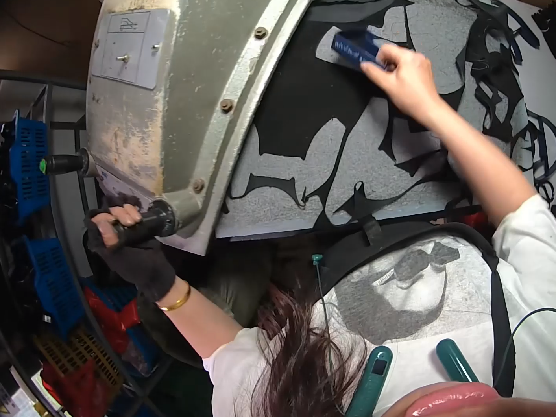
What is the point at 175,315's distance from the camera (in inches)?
12.31

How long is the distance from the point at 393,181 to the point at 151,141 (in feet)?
1.28

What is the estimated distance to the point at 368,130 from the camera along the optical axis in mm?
382

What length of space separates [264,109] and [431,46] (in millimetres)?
351

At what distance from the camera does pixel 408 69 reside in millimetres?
232

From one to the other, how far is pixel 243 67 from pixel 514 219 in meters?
0.44

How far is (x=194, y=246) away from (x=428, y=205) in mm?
442

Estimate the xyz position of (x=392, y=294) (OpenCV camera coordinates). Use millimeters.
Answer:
(108, 84, 204)

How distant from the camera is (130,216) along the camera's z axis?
0.27 m

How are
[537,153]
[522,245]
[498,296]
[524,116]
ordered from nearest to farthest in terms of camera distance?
[498,296], [522,245], [524,116], [537,153]

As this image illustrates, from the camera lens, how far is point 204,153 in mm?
365

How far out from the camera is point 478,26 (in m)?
0.25

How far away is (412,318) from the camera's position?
17.3cm

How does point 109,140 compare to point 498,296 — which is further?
point 109,140

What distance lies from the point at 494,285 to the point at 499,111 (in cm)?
39.1

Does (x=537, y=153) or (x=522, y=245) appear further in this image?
(x=537, y=153)

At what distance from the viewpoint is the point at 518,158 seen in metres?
0.31

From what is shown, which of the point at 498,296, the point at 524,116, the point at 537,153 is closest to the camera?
the point at 498,296

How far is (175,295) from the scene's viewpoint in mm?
309

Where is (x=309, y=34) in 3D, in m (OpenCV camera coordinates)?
(0.048, -0.325, 0.366)

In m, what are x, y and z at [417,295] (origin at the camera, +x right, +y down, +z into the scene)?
(0.126, 0.082, 0.186)

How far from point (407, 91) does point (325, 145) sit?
0.18 meters

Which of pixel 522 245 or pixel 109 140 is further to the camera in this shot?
pixel 109 140
